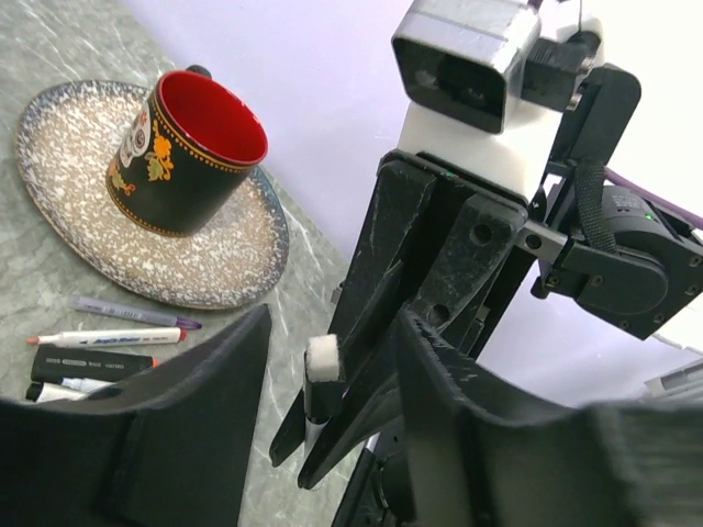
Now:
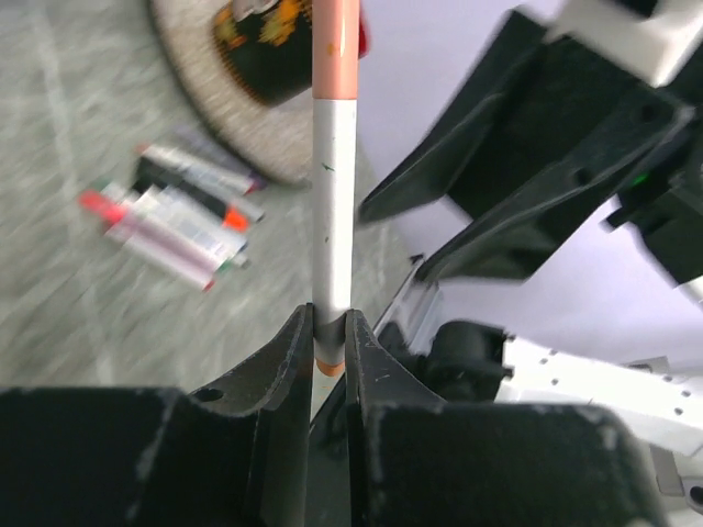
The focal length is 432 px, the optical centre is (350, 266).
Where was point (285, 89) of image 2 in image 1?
[195, 215]
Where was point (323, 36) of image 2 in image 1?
moved
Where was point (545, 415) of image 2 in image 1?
on the gripper
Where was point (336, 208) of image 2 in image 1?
moved
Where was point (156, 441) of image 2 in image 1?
on the gripper
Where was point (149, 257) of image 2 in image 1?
hidden
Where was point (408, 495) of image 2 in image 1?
on the gripper
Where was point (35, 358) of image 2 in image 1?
out of view
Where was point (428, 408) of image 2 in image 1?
on the gripper
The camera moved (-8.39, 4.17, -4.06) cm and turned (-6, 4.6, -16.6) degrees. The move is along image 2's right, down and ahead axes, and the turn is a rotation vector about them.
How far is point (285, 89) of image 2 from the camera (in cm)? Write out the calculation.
In image 1: (195, 215)
Lens distortion: small
Corrected for the turn = (195, 215) rotated by (6, -4.6, 16.6) degrees = (180, 116)
Shift in x = 180 − 285 = -105 px
Pixels from centre = 180 − 350 = -170 px
Depth = (focal length × move right − pixels from centre × move ahead) ÷ shift = (432 × (-8.39) − (-170) × (-4.06)) ÷ (-105) = (-3624.48 − 690.2) ÷ (-105) = -4314.68 ÷ (-105) = 41.1 cm
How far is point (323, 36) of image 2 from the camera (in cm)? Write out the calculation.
In image 1: it moved, so can't triangulate
Estimated depth ≈ 11.0 cm
